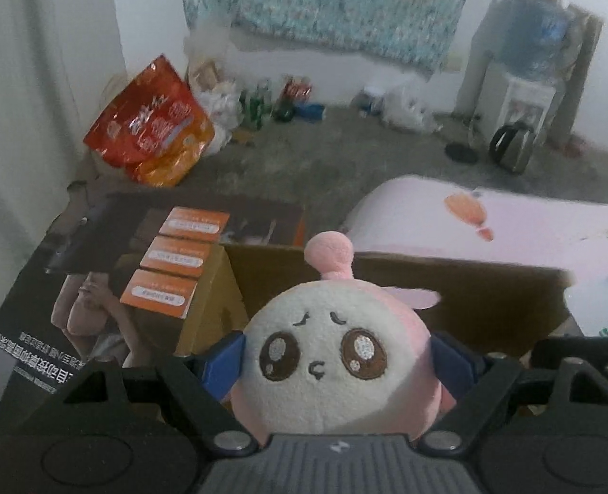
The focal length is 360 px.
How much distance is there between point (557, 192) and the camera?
1249 mm

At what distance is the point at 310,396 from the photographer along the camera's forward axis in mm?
115

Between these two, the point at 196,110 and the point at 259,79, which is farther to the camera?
the point at 259,79

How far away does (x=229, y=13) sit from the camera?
1307 millimetres

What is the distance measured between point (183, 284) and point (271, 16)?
136.4cm

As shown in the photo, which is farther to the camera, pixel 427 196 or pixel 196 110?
pixel 196 110

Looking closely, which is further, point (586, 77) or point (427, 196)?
point (586, 77)

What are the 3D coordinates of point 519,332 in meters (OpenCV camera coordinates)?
(0.201, 0.080, 0.284)

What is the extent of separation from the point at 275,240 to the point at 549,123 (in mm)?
1683

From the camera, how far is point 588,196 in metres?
1.241

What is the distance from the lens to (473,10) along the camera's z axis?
1220mm

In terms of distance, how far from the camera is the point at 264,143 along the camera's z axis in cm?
141.6

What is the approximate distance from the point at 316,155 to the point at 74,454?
137.3 cm

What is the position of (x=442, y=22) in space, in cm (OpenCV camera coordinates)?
(59.5, -101.5, 128.3)

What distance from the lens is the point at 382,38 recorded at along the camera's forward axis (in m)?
1.378

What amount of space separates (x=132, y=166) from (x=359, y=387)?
122.2 centimetres

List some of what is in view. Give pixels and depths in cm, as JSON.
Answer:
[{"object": "cardboard box", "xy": [477, 295], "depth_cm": 27.0}, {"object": "pink plush toy", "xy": [337, 357], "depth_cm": 12.0}]

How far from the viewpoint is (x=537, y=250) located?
0.414m
